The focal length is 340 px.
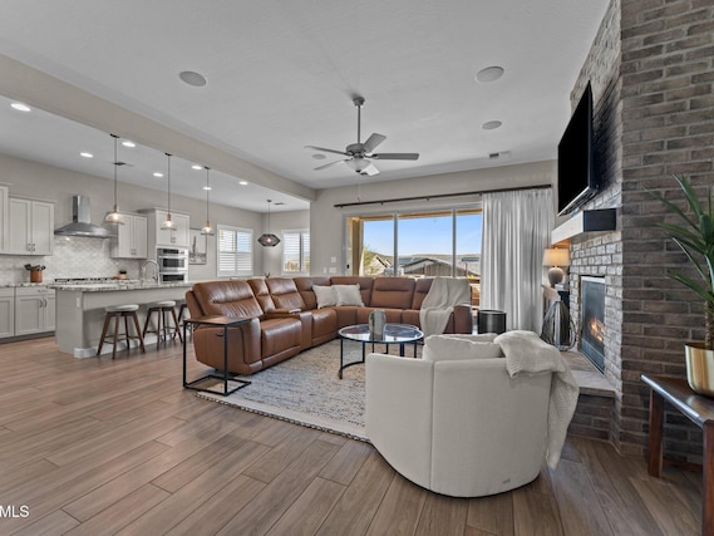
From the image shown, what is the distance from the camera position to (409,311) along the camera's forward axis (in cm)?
518

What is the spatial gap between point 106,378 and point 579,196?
457cm

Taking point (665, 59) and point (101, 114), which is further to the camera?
point (101, 114)

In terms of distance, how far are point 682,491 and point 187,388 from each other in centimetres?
345

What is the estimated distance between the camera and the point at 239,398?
283 cm

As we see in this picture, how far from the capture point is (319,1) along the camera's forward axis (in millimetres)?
2236

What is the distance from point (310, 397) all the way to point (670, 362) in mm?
2444

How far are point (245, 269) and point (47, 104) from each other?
7032 mm

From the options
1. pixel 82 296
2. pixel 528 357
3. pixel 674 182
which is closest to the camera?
pixel 528 357

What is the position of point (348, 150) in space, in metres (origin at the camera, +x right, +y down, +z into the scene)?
(-0.10, -1.25, 3.57)

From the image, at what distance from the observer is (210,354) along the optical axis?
11.2 ft

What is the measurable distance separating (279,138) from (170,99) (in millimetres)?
1438

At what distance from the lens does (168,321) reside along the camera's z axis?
5.31m

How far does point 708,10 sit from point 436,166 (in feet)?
13.2

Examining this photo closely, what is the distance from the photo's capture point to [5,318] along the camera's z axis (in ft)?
15.2

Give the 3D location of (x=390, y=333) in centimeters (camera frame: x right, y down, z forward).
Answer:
(34, 67, 349)

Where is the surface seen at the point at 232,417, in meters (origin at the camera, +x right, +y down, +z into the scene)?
(-0.95, 1.13, 2.51)

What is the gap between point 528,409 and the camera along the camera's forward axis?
1.73 metres

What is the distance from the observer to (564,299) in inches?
166

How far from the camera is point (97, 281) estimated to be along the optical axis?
5.95 metres

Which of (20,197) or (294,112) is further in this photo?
(20,197)

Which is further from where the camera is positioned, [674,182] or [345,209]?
[345,209]

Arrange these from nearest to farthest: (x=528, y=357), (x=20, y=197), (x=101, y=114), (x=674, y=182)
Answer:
(x=528, y=357)
(x=674, y=182)
(x=101, y=114)
(x=20, y=197)
